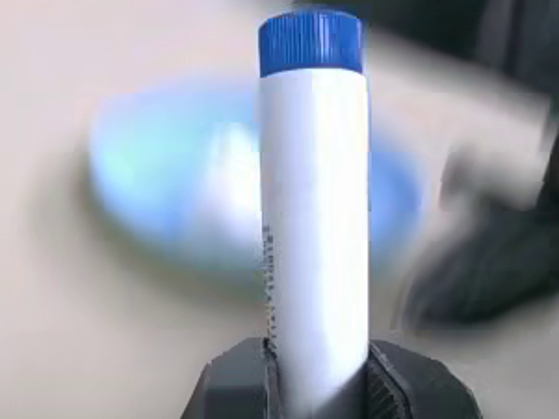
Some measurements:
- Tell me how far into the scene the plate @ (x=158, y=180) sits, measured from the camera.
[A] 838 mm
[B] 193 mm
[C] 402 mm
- C
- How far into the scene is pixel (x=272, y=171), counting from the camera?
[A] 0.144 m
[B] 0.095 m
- B
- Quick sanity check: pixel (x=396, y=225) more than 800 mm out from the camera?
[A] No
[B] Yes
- A
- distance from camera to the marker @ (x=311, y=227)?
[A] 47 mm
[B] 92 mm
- B
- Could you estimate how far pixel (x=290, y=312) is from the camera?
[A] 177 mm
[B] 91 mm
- B
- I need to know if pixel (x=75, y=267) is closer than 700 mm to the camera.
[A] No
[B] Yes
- B
